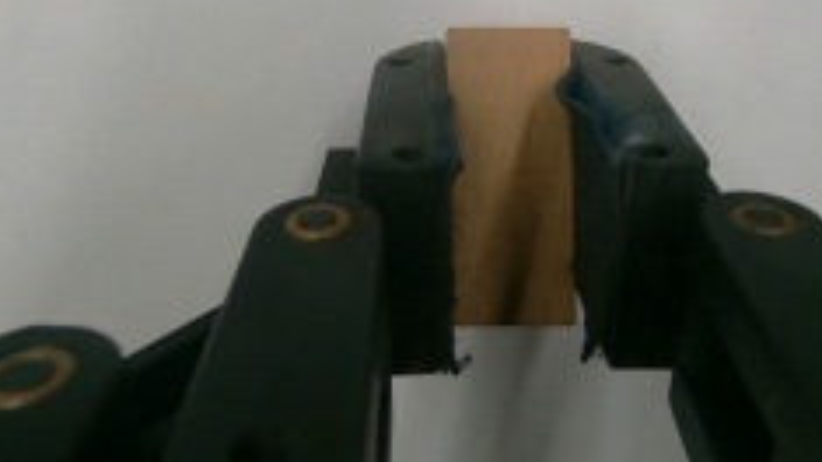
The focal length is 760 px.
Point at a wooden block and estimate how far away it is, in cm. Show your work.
Location: (505, 61)
Endpoints: (508, 28), (515, 322)
Apparent size = sqrt((515 - 508)^2 + (322 - 28)^2) = 294 px
Actual size ≈ 4.0 cm
Depth = focal length * actual size / apparent size = 760 * 4.0 / 294 = 10.3 cm
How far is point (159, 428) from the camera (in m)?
0.068
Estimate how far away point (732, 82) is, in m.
0.115
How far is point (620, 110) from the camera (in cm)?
8.9
